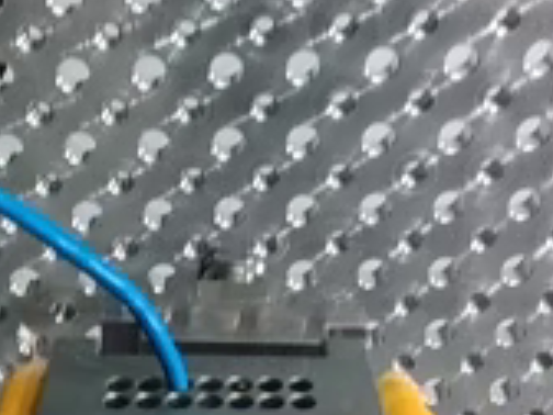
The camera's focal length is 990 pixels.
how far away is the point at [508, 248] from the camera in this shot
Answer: Around 27.6 cm.
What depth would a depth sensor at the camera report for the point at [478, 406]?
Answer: It's 29.6 cm away.
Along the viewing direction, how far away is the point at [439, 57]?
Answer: Roughly 25.5 cm from the viewpoint.
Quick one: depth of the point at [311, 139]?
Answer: 26.2 cm from the camera.
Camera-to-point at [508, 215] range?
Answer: That's 27.3 cm.
